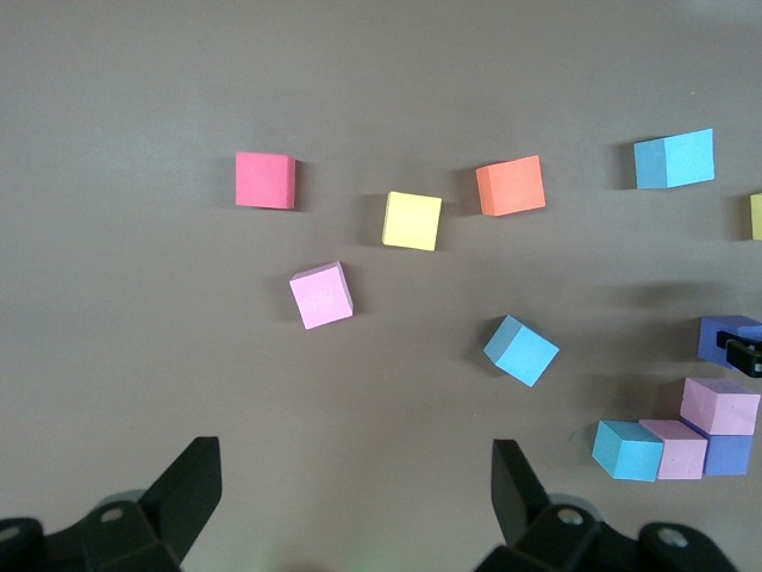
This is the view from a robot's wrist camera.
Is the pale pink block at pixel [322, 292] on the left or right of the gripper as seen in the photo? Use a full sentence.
Relative to my fingers, the pale pink block at pixel [322, 292] is on my left.

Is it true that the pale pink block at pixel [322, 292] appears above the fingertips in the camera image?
Yes.

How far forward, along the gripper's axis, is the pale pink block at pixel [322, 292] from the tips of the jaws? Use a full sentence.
Ignoring sideways offset, the pale pink block at pixel [322, 292] is ahead of the fingertips along the gripper's pointing direction by 39.4 centimetres.

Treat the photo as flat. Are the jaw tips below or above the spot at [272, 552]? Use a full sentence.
In the photo, the jaw tips are above the spot at [272, 552].

